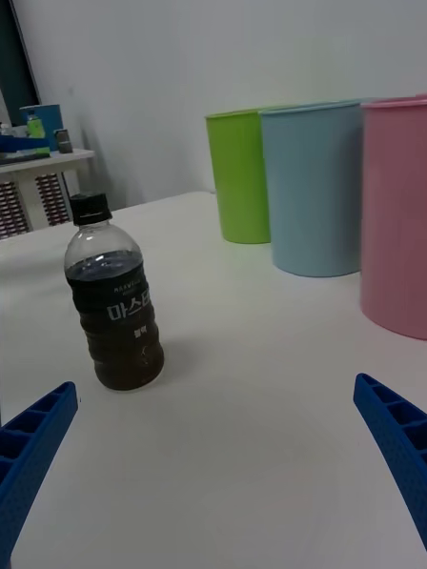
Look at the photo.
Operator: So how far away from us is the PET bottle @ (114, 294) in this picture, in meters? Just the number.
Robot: 0.311
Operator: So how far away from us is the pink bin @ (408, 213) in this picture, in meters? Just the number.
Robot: 0.333
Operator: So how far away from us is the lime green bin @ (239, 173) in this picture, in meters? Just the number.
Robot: 0.627
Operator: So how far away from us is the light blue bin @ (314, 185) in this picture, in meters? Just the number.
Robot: 0.471
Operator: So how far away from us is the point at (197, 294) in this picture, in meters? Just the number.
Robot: 0.525
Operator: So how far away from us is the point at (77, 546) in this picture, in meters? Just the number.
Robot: 0.230
